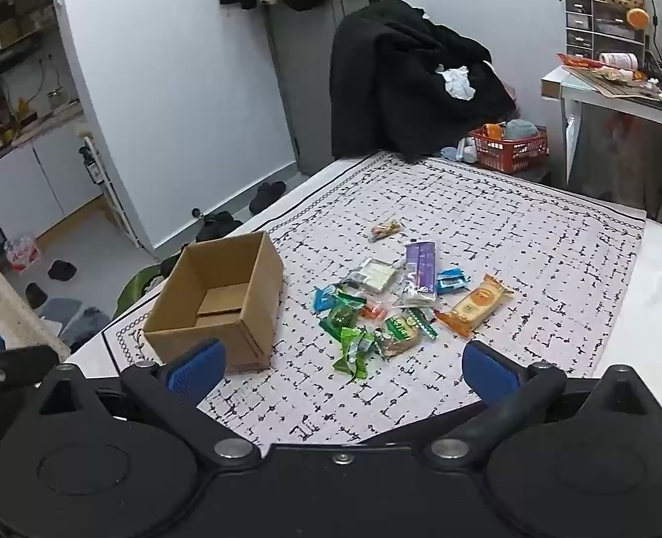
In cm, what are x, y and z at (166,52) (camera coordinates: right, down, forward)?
(-68.1, -87.2, 120.6)

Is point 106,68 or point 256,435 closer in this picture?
point 256,435

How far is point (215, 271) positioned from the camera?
592mm

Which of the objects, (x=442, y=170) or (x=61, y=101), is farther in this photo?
(x=61, y=101)

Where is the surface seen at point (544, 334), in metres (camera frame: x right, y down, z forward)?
(0.263, 0.083, 0.398)

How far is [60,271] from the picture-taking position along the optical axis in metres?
1.588

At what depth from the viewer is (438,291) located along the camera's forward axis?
18.74 inches

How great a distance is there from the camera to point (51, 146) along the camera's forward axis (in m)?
1.808

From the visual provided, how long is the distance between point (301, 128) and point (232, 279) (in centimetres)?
136.3

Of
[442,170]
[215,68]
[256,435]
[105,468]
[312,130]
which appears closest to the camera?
[105,468]

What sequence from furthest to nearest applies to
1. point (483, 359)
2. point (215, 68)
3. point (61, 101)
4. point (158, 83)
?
1. point (61, 101)
2. point (215, 68)
3. point (158, 83)
4. point (483, 359)

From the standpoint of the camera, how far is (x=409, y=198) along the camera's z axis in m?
0.692

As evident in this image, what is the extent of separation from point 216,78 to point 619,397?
170.9 cm

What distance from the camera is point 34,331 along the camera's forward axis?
71.7cm

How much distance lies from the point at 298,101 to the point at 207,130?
0.466 metres

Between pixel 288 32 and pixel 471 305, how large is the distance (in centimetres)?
153.4

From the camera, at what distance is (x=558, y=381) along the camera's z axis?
76mm

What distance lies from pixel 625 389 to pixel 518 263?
0.472 metres

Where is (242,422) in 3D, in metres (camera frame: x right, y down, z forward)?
(-0.106, 0.182, 0.403)

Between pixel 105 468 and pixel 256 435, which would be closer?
pixel 105 468

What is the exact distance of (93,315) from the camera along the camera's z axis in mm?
1301

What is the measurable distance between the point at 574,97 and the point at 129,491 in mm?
724

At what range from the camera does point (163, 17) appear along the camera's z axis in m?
1.123
